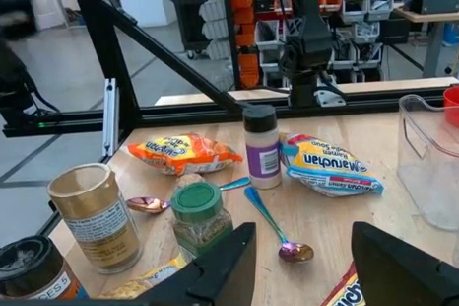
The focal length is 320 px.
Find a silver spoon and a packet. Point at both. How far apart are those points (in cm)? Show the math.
Silver spoon: at (295, 252), depth ≈ 33.6 cm
Packet: at (186, 153), depth ≈ 45.6 cm
Offset across the image ≈ 18.6 cm
Depth offset = 45.6 - 33.6 = 12.0 cm
Total distance = sqrt(offset across the image^2 + depth offset^2) = sqrt(18.6^2 + 12.0^2) = 22.1 cm
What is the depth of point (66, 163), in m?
2.314
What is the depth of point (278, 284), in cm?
32.2
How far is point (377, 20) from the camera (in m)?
1.983
